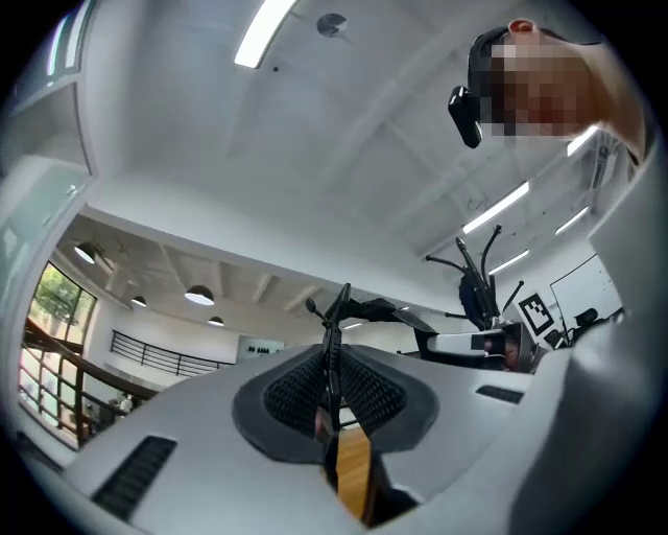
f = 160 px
> Going by depth from the camera, is point (x=208, y=217) the nearer one relative to point (x=423, y=225)?
yes
> Need depth of point (x=328, y=207) from the camera. No need to be exact.
Roughly 2.2 meters from the viewpoint.
> Compute the norm of the vector from point (x=398, y=172) to point (x=440, y=292). No need to be exact.
About 2.7 meters.
> does the camera sit more than 4 meters from point (x=335, y=256)
no
> distance camera point (x=360, y=201)
No need to be exact.
2.4 meters.
